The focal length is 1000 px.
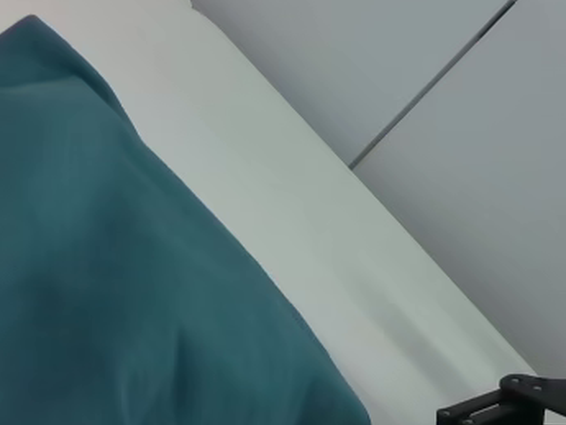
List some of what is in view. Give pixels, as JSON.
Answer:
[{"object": "shirt", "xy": [20, 324]}]

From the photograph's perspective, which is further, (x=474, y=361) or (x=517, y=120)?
(x=517, y=120)

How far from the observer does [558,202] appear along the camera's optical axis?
34.35 inches

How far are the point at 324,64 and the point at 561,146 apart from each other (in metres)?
0.230

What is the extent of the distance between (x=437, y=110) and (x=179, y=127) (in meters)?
0.331

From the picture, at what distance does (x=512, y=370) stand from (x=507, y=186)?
0.180 m

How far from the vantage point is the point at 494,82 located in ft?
2.903

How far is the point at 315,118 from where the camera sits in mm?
940

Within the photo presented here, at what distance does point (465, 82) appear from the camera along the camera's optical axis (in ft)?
2.930

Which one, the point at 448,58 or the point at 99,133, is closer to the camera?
the point at 99,133

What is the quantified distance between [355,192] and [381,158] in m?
0.084

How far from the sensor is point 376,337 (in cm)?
61.6

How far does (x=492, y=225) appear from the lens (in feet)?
2.928

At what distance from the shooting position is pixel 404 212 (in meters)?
0.918

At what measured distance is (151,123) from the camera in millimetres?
613

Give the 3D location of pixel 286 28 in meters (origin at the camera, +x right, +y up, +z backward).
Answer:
(0.003, 0.173, -0.944)

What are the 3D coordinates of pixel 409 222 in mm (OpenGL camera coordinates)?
(117, -9, -918)

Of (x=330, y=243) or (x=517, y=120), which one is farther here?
(x=517, y=120)
